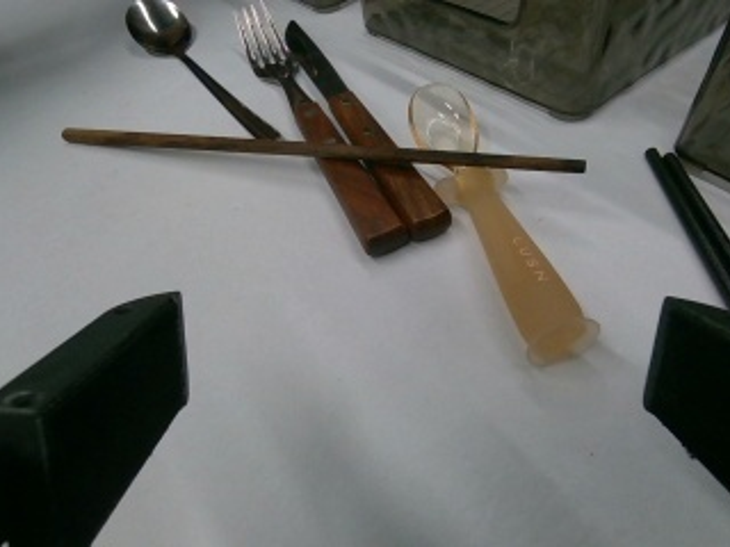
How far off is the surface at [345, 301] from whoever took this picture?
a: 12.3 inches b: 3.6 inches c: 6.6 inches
c

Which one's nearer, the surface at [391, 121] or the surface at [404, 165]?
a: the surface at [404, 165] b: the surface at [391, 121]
a

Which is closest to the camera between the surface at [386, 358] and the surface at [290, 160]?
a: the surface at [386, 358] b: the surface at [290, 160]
a

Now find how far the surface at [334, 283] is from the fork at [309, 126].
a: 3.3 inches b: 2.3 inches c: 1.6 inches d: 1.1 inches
a

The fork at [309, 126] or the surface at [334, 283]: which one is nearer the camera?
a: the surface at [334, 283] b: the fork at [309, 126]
a

